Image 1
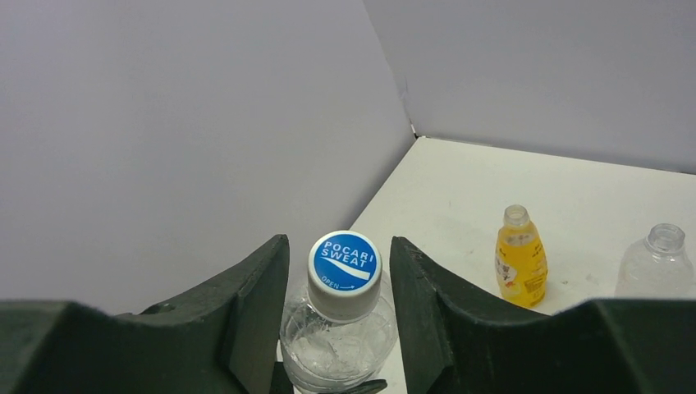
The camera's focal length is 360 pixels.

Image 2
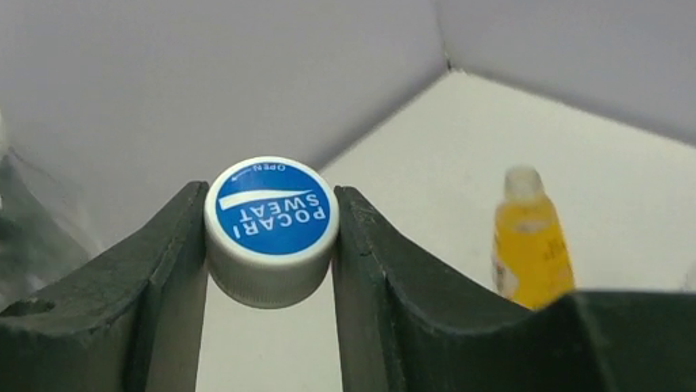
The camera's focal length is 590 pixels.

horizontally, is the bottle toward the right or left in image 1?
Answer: Right
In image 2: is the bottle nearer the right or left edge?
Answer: Right
